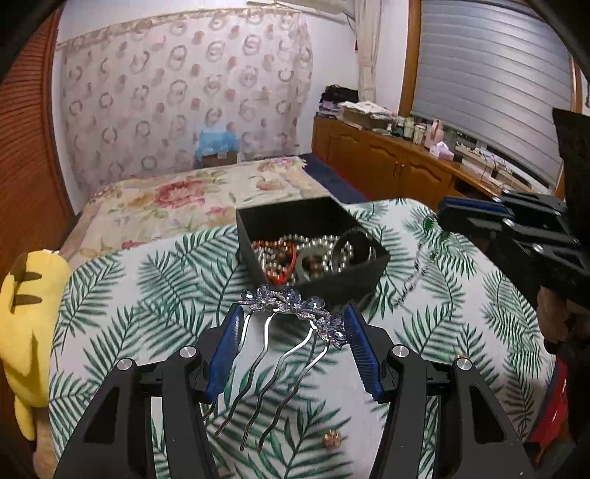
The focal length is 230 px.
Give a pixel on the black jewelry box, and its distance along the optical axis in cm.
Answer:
(354, 275), 20.2 cm

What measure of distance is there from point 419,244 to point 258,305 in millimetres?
300

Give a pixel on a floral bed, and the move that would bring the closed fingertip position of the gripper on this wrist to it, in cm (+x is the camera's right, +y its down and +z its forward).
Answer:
(184,195), offset (-52.6, -29.8, 84.4)

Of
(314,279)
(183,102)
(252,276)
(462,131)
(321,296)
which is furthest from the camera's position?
(183,102)

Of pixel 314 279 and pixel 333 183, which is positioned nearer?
pixel 314 279

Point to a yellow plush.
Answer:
(22,313)

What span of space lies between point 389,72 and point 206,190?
191.5 centimetres

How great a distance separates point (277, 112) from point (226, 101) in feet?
1.58

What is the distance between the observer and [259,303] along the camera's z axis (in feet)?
0.43

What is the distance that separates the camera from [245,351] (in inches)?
7.28

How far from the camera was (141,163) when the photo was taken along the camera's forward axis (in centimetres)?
152.9

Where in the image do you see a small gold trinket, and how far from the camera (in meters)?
[332, 439], 0.128 meters

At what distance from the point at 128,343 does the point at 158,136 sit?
1943mm

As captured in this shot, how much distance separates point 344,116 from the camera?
5.503 feet

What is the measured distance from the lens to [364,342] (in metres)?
0.08

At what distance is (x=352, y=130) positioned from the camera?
1.64 metres

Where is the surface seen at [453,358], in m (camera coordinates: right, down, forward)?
(0.171, 0.116, 0.179)

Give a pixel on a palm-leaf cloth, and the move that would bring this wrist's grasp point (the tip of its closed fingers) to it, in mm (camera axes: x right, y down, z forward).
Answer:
(148, 295), offset (-166, 16, 84)

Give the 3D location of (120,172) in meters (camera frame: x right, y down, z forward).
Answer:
(-1.515, -0.684, 1.457)

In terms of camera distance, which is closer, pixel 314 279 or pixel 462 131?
pixel 314 279

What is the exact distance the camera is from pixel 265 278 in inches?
7.03

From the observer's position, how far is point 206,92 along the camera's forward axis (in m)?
1.46
